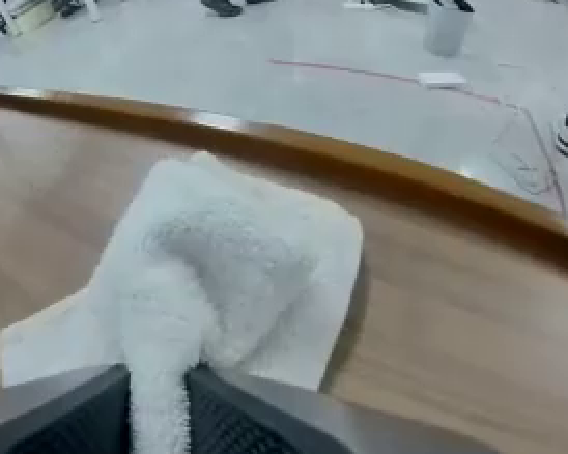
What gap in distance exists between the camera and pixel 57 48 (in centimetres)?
171.9

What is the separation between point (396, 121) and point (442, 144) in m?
0.189

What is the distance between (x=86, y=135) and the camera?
0.184m

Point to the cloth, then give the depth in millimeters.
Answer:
(197,280), 96 millimeters

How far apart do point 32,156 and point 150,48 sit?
1.841 meters

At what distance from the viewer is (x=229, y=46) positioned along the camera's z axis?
1.554m

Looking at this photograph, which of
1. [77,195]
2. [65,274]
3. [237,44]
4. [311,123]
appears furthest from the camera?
[237,44]

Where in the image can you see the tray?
(498, 314)

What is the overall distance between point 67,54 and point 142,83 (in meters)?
0.936

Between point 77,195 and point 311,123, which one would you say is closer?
point 77,195

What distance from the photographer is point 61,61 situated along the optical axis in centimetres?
159.2

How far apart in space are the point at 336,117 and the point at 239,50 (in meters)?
0.717

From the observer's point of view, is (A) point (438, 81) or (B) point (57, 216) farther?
(A) point (438, 81)

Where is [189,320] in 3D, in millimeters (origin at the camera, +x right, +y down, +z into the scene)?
(-27, 28, 89)

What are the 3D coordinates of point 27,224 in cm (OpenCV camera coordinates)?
(-15.2, 0.0, 14.5)

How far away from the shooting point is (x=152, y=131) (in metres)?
0.182

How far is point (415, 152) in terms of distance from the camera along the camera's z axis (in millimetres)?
1145

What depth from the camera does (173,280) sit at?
9.2cm

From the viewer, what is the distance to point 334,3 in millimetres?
1904
